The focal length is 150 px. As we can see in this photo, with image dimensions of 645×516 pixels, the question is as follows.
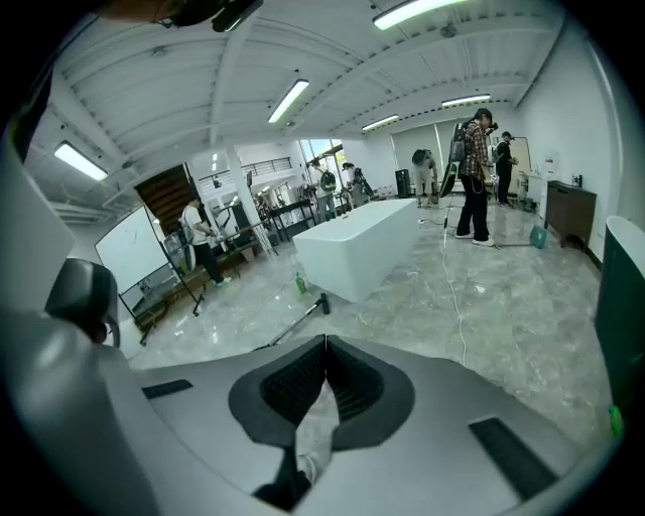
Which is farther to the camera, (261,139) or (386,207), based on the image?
(261,139)

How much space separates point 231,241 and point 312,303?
3068 mm

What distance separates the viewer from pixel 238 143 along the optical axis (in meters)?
2.653

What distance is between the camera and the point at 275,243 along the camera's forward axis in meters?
3.863

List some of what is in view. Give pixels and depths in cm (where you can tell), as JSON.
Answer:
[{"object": "white block", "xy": [358, 247], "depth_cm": 108.3}, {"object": "whiteboard", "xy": [132, 253]}]

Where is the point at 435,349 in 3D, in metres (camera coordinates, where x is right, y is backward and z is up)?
(0.649, -0.709, -0.517)

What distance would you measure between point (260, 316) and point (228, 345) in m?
0.413

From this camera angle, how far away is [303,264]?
65.02 inches

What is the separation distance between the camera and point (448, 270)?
4.060 ft

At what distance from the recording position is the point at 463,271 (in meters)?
1.155

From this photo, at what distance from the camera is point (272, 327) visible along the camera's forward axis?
1265 mm

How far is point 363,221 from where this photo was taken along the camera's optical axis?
134.0 centimetres

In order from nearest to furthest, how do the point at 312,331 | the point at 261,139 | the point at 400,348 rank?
the point at 400,348, the point at 312,331, the point at 261,139

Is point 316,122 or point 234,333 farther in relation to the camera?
point 316,122

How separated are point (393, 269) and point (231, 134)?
414.0cm

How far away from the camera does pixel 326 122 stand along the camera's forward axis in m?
3.402

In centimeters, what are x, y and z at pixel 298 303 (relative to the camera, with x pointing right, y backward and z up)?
(-26.6, -147.7, -42.3)

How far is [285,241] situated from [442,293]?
3.519 m
